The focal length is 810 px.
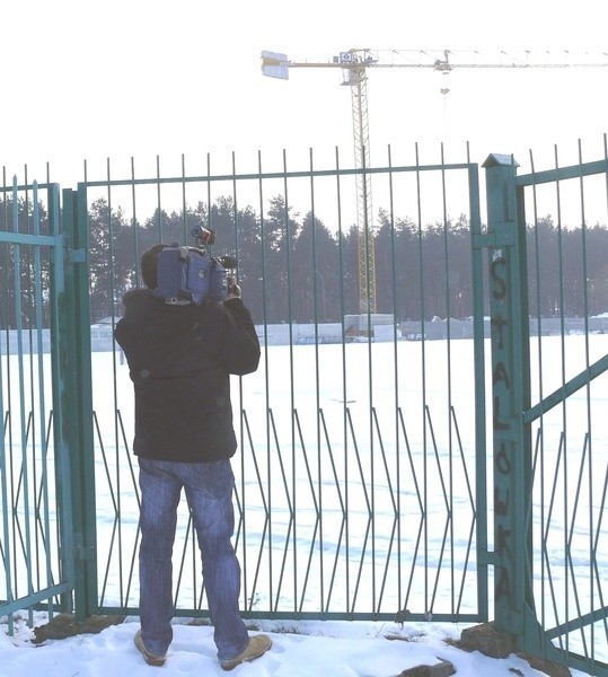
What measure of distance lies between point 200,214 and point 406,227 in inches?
814

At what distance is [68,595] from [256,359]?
6.36 ft

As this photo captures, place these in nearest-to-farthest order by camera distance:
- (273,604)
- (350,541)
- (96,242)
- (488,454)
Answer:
(273,604)
(350,541)
(488,454)
(96,242)

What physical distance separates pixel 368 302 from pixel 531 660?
1940 mm

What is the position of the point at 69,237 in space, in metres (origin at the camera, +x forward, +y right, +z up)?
(4.38, -1.26, 0.54)

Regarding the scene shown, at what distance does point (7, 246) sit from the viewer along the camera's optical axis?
14.2 ft

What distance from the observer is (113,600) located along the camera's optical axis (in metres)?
5.04

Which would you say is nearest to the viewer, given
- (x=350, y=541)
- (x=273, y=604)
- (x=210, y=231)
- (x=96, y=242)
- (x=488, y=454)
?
(x=210, y=231)

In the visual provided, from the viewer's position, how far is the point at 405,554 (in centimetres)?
605

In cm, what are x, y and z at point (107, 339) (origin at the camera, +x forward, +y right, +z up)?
(3556, -857, -2)

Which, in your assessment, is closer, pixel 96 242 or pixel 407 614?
pixel 407 614

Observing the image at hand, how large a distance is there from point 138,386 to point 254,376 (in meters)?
19.2

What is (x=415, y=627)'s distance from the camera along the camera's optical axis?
4.25 m

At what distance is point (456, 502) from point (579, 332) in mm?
42745

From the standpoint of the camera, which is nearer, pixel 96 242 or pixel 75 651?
pixel 75 651

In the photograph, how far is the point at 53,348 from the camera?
436cm

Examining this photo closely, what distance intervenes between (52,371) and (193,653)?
1.67 m

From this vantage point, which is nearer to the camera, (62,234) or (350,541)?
(62,234)

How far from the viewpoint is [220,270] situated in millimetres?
3543

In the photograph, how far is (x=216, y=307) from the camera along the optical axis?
355 cm

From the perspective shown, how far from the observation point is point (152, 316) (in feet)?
11.7

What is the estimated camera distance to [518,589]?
403cm

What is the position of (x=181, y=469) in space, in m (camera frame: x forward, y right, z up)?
(3.56, -0.54, -0.57)
